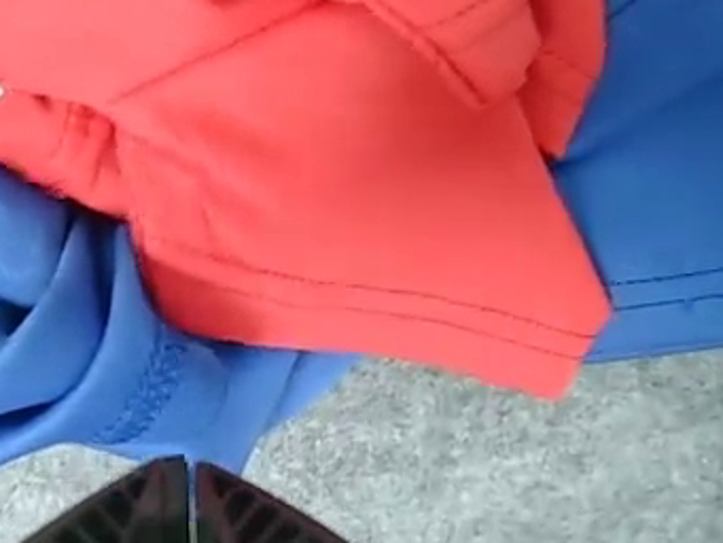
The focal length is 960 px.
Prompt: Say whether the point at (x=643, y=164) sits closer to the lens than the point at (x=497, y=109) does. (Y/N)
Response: N

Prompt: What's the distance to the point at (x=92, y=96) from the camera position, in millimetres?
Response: 171

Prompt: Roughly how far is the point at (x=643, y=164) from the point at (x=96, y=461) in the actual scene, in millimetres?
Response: 147

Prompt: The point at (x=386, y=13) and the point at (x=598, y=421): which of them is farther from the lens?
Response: point at (x=598, y=421)

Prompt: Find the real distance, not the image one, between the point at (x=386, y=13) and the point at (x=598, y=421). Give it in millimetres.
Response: 116

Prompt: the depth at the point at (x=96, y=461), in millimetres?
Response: 235

